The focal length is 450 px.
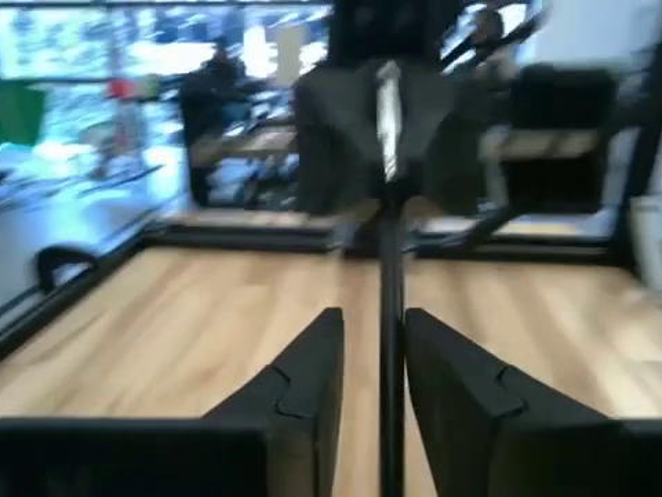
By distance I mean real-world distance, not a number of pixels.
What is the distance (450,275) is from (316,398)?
580mm

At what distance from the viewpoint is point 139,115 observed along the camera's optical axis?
3.80 meters

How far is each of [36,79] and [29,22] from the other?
17.83 inches

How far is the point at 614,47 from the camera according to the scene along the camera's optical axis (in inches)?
127.22

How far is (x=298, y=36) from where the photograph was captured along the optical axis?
1.96 meters

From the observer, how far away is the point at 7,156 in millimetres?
3902

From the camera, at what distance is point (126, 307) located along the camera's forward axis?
54.3 cm

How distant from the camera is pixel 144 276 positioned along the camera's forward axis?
0.62 meters

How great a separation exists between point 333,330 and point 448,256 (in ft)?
1.99

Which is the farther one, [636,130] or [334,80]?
[636,130]

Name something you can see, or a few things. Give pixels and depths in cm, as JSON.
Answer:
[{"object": "brush", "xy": [389, 249], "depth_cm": 12.0}]

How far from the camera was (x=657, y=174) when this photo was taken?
1.931 ft

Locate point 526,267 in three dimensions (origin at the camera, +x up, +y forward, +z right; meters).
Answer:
(-0.027, 0.647, 0.284)

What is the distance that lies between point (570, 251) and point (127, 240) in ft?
2.20

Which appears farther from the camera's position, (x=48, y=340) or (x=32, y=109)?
(x=32, y=109)

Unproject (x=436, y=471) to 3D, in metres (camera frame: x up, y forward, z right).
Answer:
(-0.042, 0.083, 0.020)

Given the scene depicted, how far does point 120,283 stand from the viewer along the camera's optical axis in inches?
23.53
